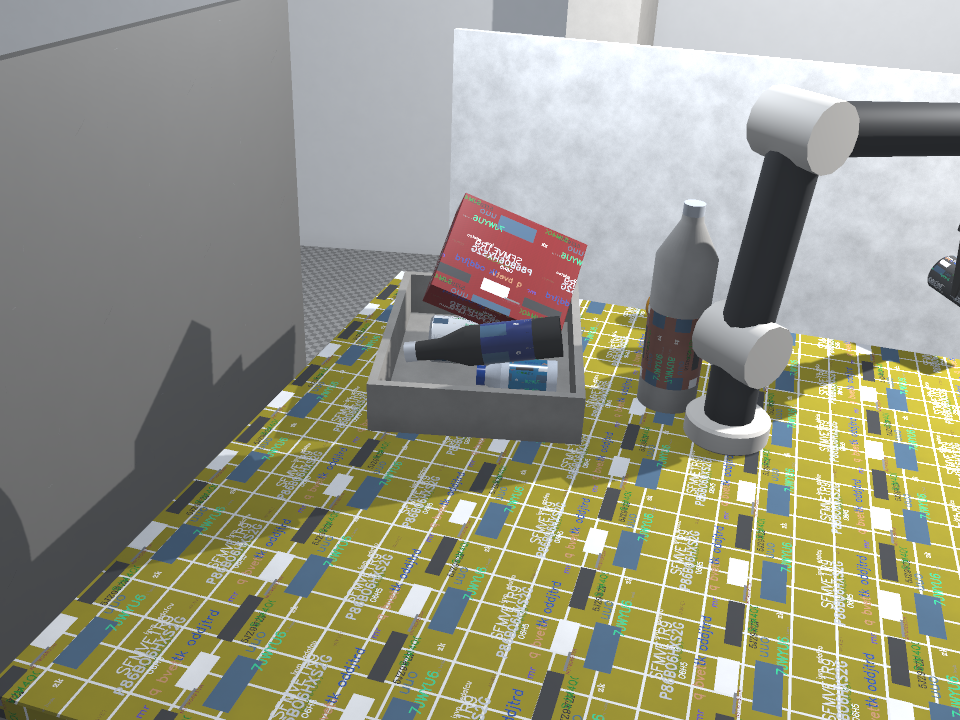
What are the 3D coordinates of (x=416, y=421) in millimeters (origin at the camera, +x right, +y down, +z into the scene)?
(-89, 86, 1355)

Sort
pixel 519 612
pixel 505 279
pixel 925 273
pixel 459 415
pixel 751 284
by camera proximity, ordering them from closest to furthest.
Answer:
pixel 519 612, pixel 751 284, pixel 459 415, pixel 505 279, pixel 925 273

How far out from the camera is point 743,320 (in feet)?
4.195

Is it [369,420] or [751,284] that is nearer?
[751,284]

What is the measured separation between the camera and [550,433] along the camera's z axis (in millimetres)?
1350

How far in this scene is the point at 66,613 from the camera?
102.7 centimetres

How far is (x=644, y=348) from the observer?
4.702ft

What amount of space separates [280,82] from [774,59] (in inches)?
35.98

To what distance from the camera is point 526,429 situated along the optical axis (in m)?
1.349

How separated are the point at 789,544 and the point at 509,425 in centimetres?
39.8

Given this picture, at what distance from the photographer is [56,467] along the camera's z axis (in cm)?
132.2

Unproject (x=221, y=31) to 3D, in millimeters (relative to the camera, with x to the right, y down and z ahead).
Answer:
(-407, -517, 1528)

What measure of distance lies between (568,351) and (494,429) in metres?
0.296

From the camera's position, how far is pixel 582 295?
2146mm

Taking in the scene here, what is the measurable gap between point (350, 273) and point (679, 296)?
267.5 cm

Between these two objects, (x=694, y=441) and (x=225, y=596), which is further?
(x=694, y=441)

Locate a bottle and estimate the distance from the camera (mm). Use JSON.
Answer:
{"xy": [519, 375], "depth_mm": 1424}

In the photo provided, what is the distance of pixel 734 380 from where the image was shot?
131.5 centimetres
